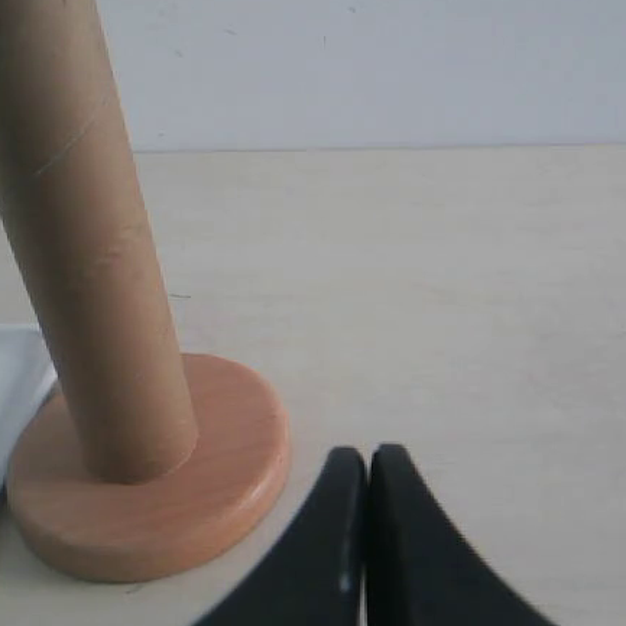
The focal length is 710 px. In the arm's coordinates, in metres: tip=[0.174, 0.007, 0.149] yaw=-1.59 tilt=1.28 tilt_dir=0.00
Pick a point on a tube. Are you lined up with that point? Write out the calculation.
Tube: pixel (71, 221)
Where the gripper would land, going straight down: below the picture
Gap right in the picture ≈ -0.099 m
Gap up in the picture ≈ 0.129 m
Picture right, in the arm's axes = (cos(yaw), sin(yaw)) = (cos(-1.59), sin(-1.59)) = (-0.019, -1.000)
Picture up, in the arm's axes = (-sin(yaw), cos(yaw)) = (1.000, -0.019)
Move = gap right * picture right + gap up * picture up = -0.099 * (-0.019, -1.000) + 0.129 * (1.000, -0.019) = (0.131, 0.097) m
Goal = tip + move = (0.174, 0.007) + (0.131, 0.097) = (0.305, 0.104) m
Length of the move = sqrt(0.131^2 + 0.097^2) = 0.163 m
Lined up (within 0.02 m)? 0.163 >= 0.02, so no
